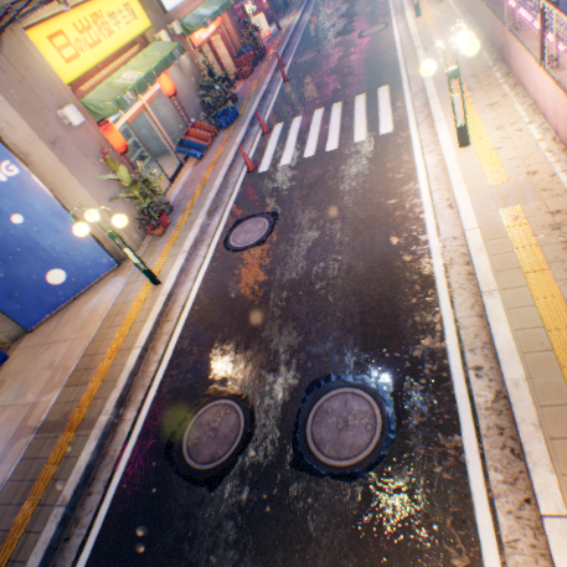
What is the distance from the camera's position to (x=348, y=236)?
8.01 m

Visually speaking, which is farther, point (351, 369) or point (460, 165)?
point (460, 165)

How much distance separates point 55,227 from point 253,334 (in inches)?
229

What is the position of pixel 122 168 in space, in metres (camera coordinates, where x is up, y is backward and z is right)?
(3.08, -10.46, -4.22)

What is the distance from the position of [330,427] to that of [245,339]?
96.1 inches

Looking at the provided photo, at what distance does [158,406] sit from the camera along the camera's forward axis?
711cm

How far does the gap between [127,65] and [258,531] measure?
12.7 meters

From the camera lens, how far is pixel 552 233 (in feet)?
18.7

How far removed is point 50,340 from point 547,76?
11.7m

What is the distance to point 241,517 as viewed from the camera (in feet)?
17.1

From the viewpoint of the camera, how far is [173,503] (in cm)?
576

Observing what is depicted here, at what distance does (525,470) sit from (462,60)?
11.0 metres

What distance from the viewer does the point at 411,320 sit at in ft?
19.8

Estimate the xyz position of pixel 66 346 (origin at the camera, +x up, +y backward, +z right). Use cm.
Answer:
(-138, -926, -485)

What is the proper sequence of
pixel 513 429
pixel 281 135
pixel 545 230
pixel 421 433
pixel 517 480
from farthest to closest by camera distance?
pixel 281 135 → pixel 545 230 → pixel 421 433 → pixel 513 429 → pixel 517 480

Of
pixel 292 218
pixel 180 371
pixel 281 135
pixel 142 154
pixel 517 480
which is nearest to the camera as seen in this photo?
pixel 517 480

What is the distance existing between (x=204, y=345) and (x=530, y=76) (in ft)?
27.9

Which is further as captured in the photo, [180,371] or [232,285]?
[232,285]

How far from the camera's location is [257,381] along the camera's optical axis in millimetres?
6533

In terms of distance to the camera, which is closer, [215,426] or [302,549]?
[302,549]

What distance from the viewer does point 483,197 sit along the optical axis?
6.80 metres

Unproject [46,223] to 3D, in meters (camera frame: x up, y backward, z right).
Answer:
(1.43, -9.45, -5.51)

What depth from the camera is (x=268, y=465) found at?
5.50 metres
